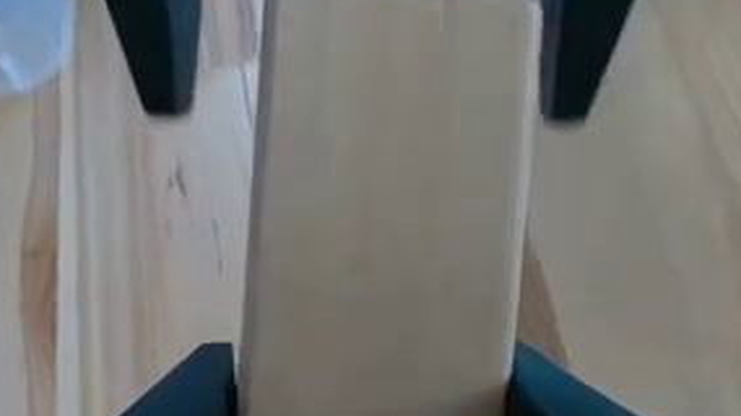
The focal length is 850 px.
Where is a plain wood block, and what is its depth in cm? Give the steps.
Pixel: (399, 81)
Edges: (252, 258), (519, 278)
Span in the image = √((519 - 252)² + (278 - 258)²) = 268 px
Real span ≈ 2.8 cm
Distance = focal length · real span / span in the image = 850 · 2.8 / 268 = 8.9 cm
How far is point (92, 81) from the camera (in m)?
0.364
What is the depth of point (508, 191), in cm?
8.9
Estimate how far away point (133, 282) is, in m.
0.318
